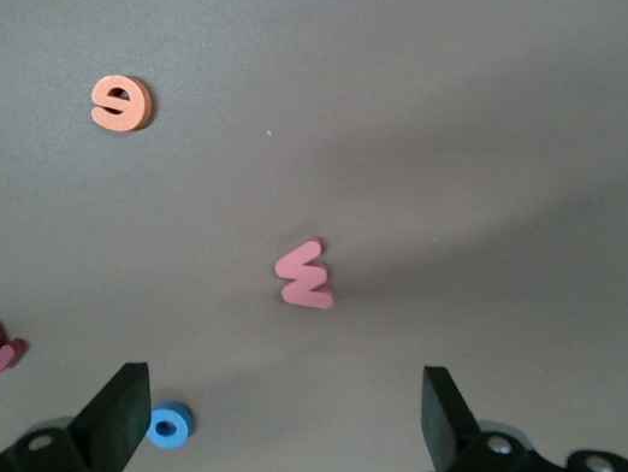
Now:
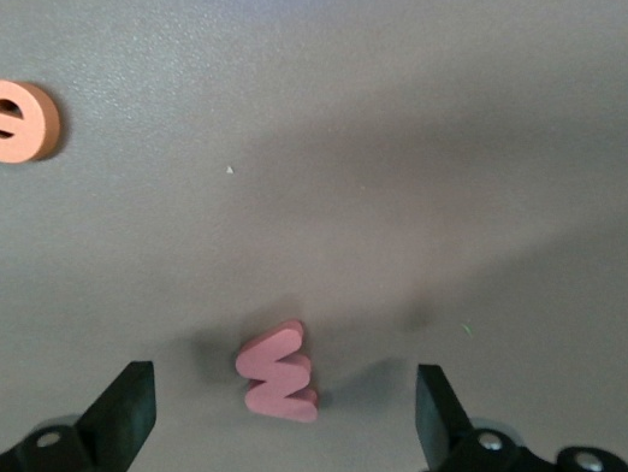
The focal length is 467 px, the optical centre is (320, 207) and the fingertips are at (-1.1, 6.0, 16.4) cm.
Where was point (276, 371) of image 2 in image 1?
[303, 271]
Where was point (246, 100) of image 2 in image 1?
[279, 84]
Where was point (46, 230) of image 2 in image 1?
[141, 180]
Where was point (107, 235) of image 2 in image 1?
[183, 181]
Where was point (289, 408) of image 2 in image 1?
[312, 299]
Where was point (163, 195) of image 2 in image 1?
[222, 151]
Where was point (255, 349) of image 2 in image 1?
[288, 257]
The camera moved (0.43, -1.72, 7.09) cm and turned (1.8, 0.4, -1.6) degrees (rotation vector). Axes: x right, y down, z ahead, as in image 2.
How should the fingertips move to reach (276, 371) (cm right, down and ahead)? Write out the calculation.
Match in image 1: (303, 271)
Lens distortion: small
With the camera's turn undone = (303, 271) rotated by (-1.8, -0.4, 1.6) degrees = (298, 285)
Parallax in y = 285 - 371 = -86 px
Pixels from centre = 285 - 207 = 78 px
Depth = (focal length · move down - pixels from centre · move ahead) / parallax = (467 · (-1.72) - 78 · 7.09) / (-86) = (-803.24 - 553.02) / (-86) = -1356.26 / (-86) = 15.8 cm
Right of the camera = (x - centre x) · depth / focal length = (276 - 320) · 15.8 / 467 = -1.5 cm
Down from the camera = (y - centre y) · depth / focal length = (371 - 207) · 15.8 / 467 = 5.5 cm
Offset = (right, down, depth) - fingertips = (-1.5, 5.5, 15.8) - (-1.1, 6.0, 16.4) = (-0.4, -0.5, -0.6) cm
Between the fingers? yes
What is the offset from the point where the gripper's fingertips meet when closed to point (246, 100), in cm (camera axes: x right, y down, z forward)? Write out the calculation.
Match in image 1: (279, 84)
Lens distortion: small
With the camera's turn undone = (279, 84) rotated by (-1.8, -0.4, 1.6) degrees = (279, 98)
Parallax in x = 279 - 246 = 33 px
Pixels from centre = 279 - 320 = -41 px
Depth = (focal length · move right - pixels from centre · move ahead) / parallax = (467 · 0.43 - (-41) · 7.09) / 33 = (200.81 - (-290.69)) / 33 = 491.5 / 33 = 14.9 cm
Right of the camera = (x - centre x) · depth / focal length = (246 - 320) · 14.9 / 467 = -2.4 cm
Down from the camera = (y - centre y) · depth / focal length = (100 - 207) · 14.9 / 467 = -3.4 cm
Offset = (right, down, depth) - fingertips = (-2.4, -3.4, 14.9) - (-1.1, 6.0, 16.4) = (-1.3, -9.4, -1.5) cm
Between the fingers? no
